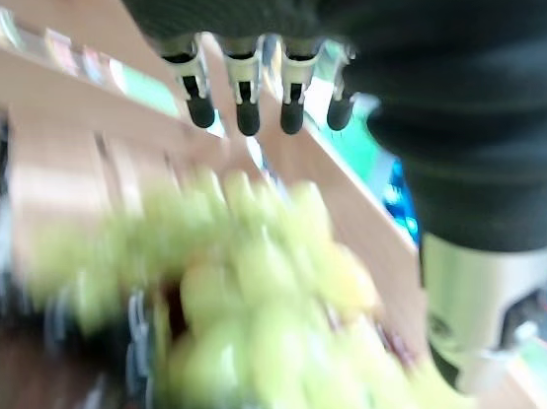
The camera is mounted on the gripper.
The z-distance from the camera to pixel (269, 395) is 9.2 cm.
The picture puts pixel (335, 343) at a depth of 11.0 cm.
Straight-line distance, pixel (432, 170) to pixel (269, 395): 7.9 cm.
Pixel (432, 170) appears at a camera distance of 6.4 cm.
